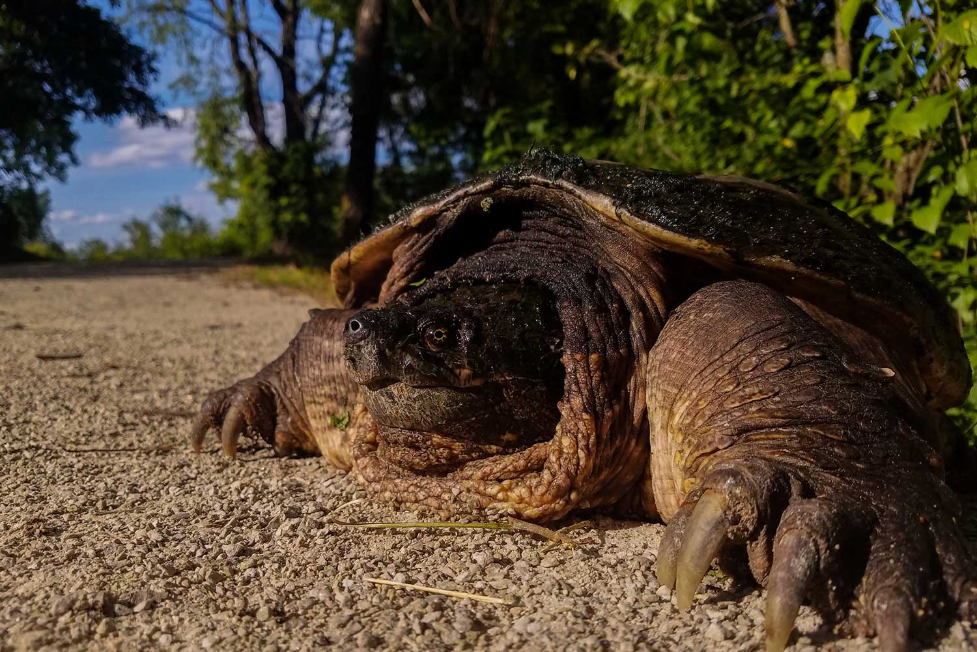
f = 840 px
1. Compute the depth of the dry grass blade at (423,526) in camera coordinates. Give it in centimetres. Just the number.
36.9
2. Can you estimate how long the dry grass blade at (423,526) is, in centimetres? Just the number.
8.0
